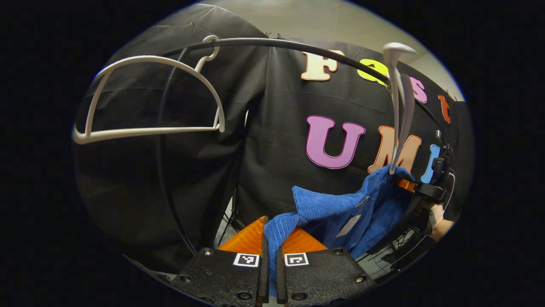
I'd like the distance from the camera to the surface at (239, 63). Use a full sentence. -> The distance between the lens and the surface at (239, 63) is 0.542 metres.
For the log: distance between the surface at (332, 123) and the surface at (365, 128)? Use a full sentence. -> The direct distance between the surface at (332, 123) and the surface at (365, 128) works out to 0.186 metres.
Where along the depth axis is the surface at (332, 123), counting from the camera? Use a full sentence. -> Relative to the camera, the surface at (332, 123) sits at a depth of 0.648 metres.
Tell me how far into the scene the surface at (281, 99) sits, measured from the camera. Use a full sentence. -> The camera sees the surface at (281, 99) at a depth of 0.735 metres.
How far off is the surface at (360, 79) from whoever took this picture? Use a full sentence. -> The camera sees the surface at (360, 79) at a depth of 0.534 metres.
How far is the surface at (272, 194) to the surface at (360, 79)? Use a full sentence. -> The straight-line distance between the surface at (272, 194) and the surface at (360, 79) is 0.939 metres.
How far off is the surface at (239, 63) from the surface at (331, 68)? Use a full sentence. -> The direct distance between the surface at (331, 68) and the surface at (239, 63) works out to 0.524 metres.
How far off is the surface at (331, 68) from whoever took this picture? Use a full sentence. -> The camera is separated from the surface at (331, 68) by 0.589 metres.
